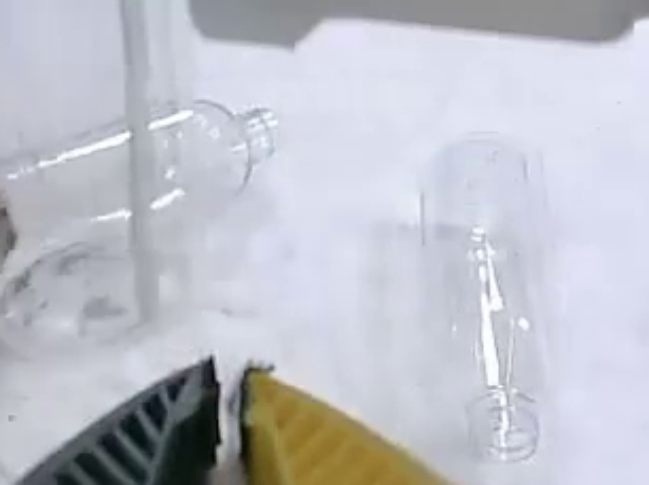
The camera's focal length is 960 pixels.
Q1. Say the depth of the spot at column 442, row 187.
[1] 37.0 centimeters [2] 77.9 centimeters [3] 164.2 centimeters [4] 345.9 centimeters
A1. 1

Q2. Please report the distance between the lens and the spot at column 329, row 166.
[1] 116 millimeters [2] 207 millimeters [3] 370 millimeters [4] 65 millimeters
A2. 3

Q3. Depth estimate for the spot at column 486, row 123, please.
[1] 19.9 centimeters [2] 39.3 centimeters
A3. 2

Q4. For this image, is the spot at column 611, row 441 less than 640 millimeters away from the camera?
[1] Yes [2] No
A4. 1

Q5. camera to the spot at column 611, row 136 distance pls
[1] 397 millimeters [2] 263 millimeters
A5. 1

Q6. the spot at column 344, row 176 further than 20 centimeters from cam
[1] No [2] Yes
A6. 2

